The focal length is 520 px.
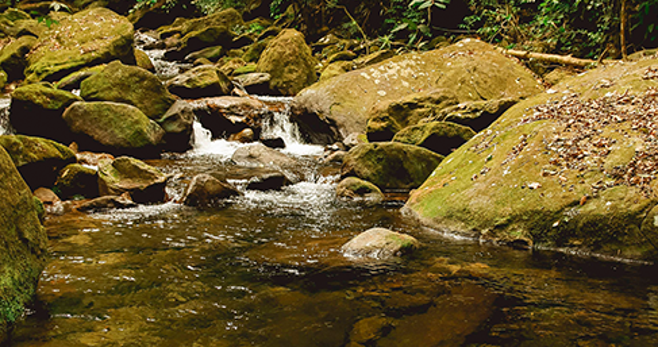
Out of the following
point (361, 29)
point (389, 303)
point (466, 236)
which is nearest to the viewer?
point (389, 303)

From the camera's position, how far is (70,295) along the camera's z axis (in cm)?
448

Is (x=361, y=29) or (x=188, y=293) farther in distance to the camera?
(x=361, y=29)

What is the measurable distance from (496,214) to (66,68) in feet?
43.1

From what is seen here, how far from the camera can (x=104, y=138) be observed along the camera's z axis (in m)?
10.8

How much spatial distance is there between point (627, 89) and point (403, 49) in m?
10.1

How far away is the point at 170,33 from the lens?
25.1 meters

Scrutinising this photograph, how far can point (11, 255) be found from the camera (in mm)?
3431

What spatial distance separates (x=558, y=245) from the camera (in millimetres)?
5567

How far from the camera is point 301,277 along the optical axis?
4974 millimetres

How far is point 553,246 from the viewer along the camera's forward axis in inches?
220

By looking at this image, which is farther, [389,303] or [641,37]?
[641,37]

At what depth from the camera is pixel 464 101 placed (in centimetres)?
1146

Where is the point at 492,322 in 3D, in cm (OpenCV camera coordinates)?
(126, 114, 381)

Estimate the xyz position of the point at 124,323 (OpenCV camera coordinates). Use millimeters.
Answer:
(-1475, 1108, 3930)

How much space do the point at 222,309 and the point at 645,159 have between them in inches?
192

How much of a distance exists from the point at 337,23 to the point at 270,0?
5226mm

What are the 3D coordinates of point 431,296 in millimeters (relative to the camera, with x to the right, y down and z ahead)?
(898, 1069, 4373)

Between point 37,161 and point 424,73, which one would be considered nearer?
point 37,161

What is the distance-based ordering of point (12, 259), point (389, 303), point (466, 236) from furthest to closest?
point (466, 236)
point (389, 303)
point (12, 259)

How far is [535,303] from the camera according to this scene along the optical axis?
4151 millimetres

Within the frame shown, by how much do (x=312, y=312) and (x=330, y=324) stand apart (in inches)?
11.0

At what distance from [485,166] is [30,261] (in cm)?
540
